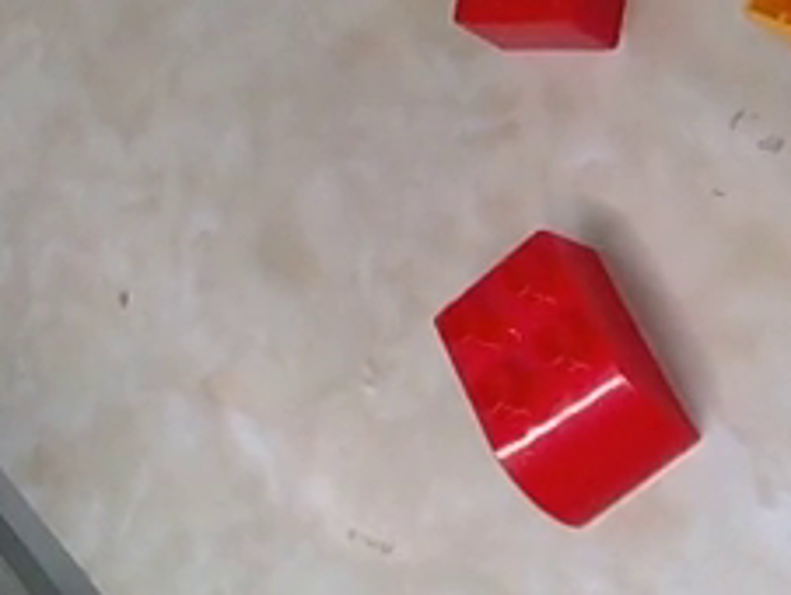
If air were blown at the small red lego located at (565, 372) from the photo's middle outward, which way would the small red lego located at (565, 372) be pushed, right or left?
=> Right
To put the small red lego located at (565, 372) at the image centre by sliding the object itself, should it move left or right?
=> Left
